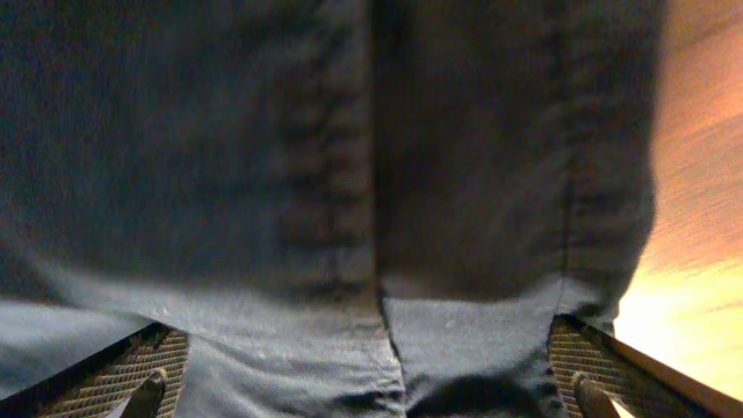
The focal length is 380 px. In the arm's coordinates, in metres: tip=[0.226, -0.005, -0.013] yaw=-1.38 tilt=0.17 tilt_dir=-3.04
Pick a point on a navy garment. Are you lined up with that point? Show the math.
Navy garment: pixel (476, 100)
Going straight down, the gripper lands at: (367, 338)
Error right in the image ≈ 0.018 m
Error up in the image ≈ 0.062 m
Image right, in the arm's axes = (cos(yaw), sin(yaw)) = (cos(-1.38), sin(-1.38)) = (0.190, -0.982)
Image up, in the arm's axes = (-sin(yaw), cos(yaw)) = (0.982, 0.190)
Move = error right · image right + error up · image up = 0.018 · (0.190, -0.982) + 0.062 · (0.982, 0.190) = (0.064, -0.006) m
New position = tip + move = (0.226, -0.005) + (0.064, -0.006) = (0.290, -0.011) m
Length of the move = √(0.064² + (-0.006)²) = 0.064 m
Lined up (within 0.02 m)? 0.064 ≥ 0.02, so no
